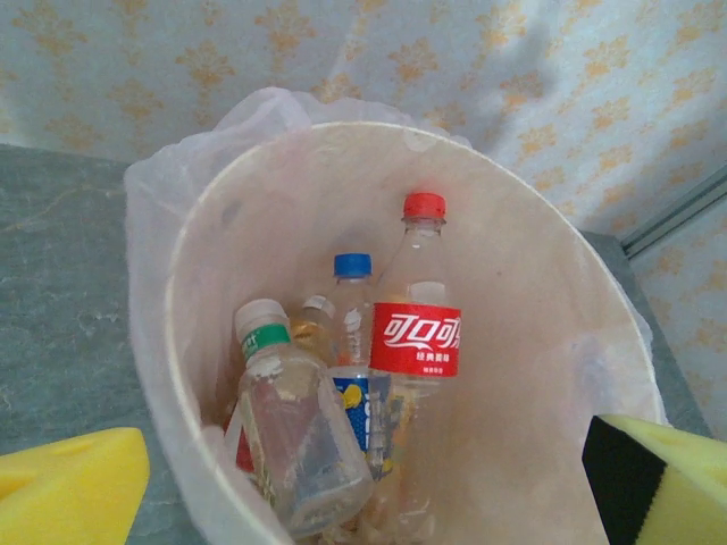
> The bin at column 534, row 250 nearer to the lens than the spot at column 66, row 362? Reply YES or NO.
YES
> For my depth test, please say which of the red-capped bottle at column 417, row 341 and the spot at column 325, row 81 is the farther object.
the spot at column 325, row 81
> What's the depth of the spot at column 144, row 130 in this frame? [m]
~0.528 m
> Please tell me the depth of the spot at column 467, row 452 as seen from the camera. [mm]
~340 mm
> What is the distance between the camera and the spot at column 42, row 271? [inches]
~18.1 in
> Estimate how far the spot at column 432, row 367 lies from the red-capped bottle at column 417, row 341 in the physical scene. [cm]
~1.9 cm
